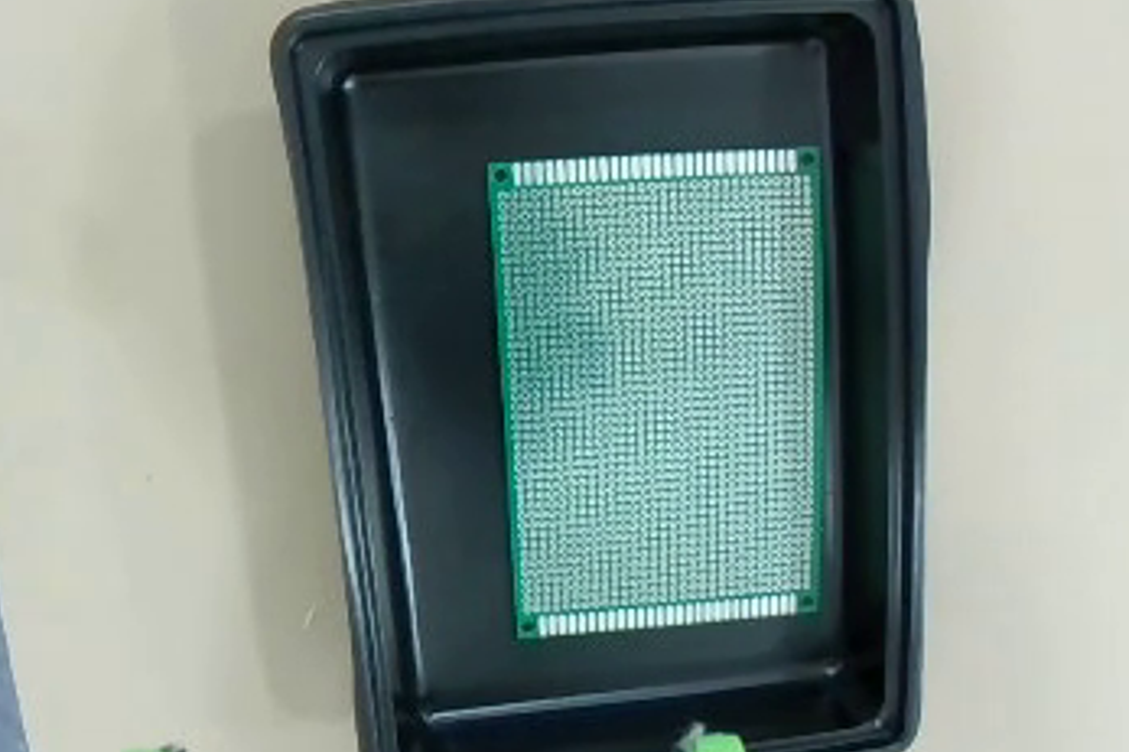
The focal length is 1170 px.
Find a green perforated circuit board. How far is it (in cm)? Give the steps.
Position in the image: (662, 278)
Opposite edges: (653, 153), (683, 624)
Span in the image = √((683 − 653)² + (624 − 153)²) = 472 px
Real span ≈ 11.9 cm
Distance = focal length × real span ÷ span in the image = 1170 × 11.9 ÷ 472 = 29.5 cm
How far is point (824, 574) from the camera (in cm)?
29.2
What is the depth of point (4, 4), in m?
0.257
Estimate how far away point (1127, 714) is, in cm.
31.1
